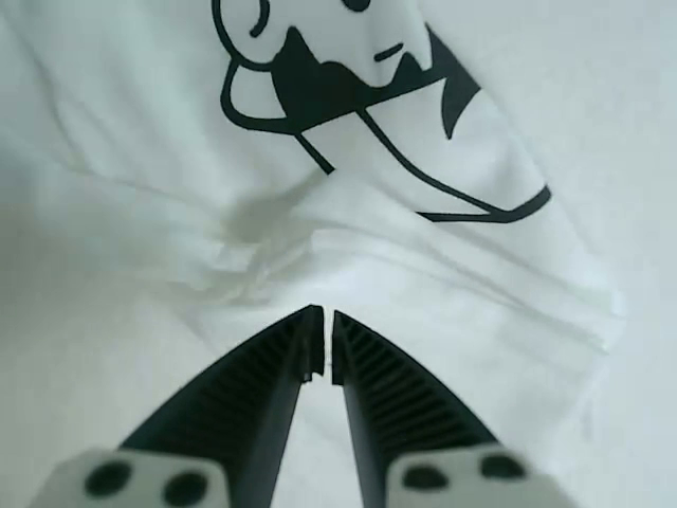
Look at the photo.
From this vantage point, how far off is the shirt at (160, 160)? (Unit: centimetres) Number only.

15.6

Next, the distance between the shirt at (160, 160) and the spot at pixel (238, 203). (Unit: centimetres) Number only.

2.8

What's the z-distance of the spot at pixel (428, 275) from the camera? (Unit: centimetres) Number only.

17.6

